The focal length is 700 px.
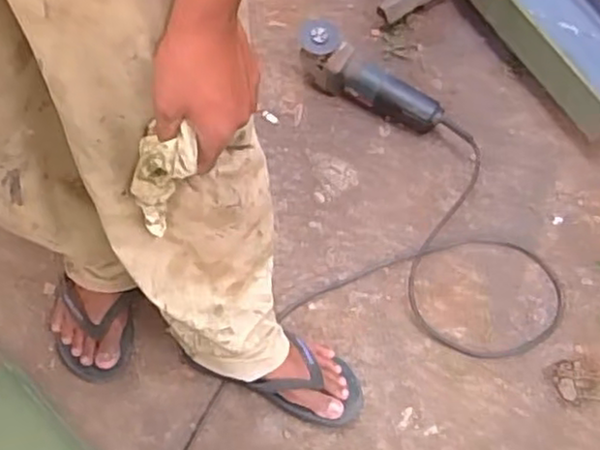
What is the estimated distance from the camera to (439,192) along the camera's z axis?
1.154m

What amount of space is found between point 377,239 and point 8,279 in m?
0.568

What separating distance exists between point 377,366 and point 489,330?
0.600 feet

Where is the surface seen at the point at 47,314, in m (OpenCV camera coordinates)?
(-0.377, 0.137, 1.053)

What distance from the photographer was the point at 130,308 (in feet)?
3.389

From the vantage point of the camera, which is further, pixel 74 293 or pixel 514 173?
pixel 514 173

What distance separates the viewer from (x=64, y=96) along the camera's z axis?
610 mm

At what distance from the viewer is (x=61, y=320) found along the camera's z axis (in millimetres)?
1008

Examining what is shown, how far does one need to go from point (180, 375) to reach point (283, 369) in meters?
0.162

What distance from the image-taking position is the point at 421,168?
1.180 metres

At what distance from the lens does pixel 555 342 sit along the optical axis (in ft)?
3.424

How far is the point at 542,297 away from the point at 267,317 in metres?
0.438

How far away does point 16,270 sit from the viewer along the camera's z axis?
108.3 centimetres

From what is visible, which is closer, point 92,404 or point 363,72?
point 92,404

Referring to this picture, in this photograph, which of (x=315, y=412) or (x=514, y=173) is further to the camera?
(x=514, y=173)

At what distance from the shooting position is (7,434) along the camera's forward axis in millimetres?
809

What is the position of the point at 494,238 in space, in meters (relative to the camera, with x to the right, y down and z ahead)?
(0.311, 0.025, 1.123)

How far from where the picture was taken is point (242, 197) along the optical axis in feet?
2.505

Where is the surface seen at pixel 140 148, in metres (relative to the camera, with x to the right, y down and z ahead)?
(-0.144, -0.067, 0.652)

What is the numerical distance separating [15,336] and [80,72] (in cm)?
57.2

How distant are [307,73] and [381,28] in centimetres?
18.3
